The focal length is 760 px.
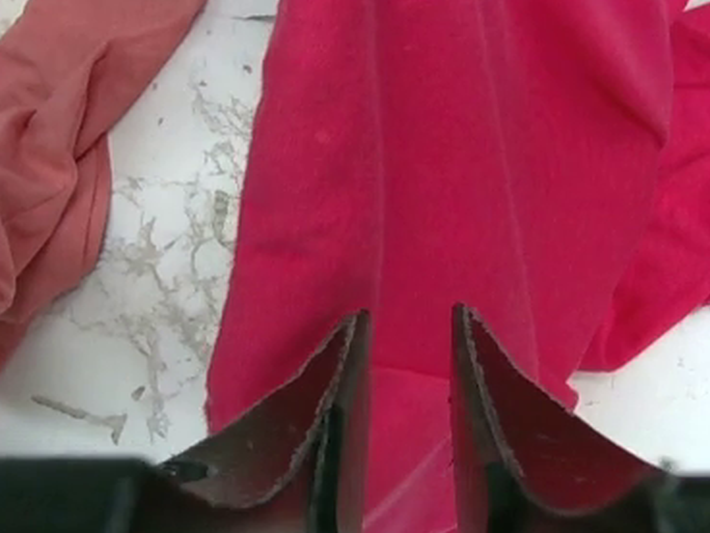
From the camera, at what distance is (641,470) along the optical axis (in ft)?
0.24

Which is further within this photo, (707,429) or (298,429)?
(707,429)

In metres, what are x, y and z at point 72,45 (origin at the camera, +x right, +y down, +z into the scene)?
(-0.172, -0.135, 0.469)

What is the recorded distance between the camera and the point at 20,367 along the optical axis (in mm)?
443

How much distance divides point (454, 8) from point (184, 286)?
11.98 inches

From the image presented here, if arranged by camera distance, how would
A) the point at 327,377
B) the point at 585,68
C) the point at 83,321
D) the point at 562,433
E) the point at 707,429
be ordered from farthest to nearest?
1. the point at 83,321
2. the point at 707,429
3. the point at 585,68
4. the point at 327,377
5. the point at 562,433

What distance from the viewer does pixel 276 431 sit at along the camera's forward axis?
3.55 inches

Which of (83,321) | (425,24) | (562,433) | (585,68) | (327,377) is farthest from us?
(83,321)

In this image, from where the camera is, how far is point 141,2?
46.5 cm

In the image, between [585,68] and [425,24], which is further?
[585,68]

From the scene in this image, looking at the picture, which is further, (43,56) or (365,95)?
(43,56)

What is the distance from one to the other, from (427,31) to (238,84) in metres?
0.31

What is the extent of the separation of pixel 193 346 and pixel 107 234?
0.09 meters

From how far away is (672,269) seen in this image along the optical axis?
33.9 centimetres

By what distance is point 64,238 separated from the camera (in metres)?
0.42

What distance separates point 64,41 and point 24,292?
160 mm

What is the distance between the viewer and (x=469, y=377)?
0.366ft

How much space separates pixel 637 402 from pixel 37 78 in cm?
39.0

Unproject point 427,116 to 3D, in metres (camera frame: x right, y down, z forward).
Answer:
(0.015, -0.032, 0.158)

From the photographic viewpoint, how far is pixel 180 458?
0.269ft

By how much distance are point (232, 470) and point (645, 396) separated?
30.8 centimetres

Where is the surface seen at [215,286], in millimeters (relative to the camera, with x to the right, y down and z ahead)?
(-75, 11, 419)

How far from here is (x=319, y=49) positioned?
12.5 centimetres
